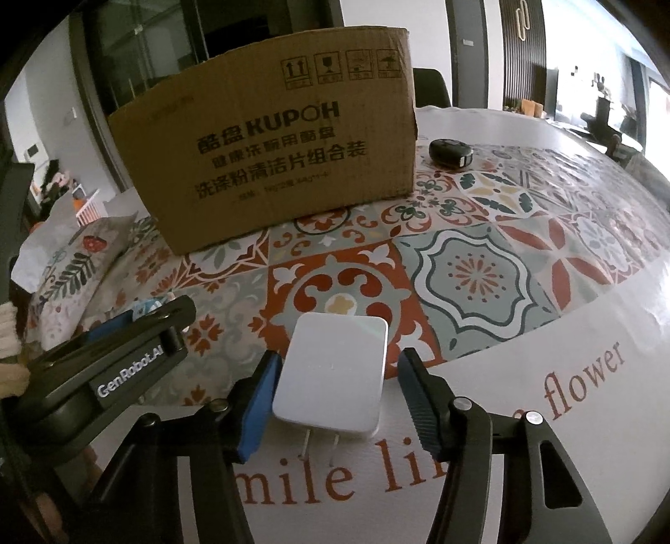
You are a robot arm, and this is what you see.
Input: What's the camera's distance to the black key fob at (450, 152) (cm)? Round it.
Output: 24
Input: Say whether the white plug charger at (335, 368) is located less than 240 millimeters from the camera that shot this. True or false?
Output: True.
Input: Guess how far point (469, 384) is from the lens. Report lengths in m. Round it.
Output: 0.11
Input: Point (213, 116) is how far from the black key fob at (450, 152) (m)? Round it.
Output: 0.24
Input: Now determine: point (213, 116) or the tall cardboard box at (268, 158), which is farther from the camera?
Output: tall cardboard box at (268, 158)
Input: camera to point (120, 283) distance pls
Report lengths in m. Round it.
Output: 0.21
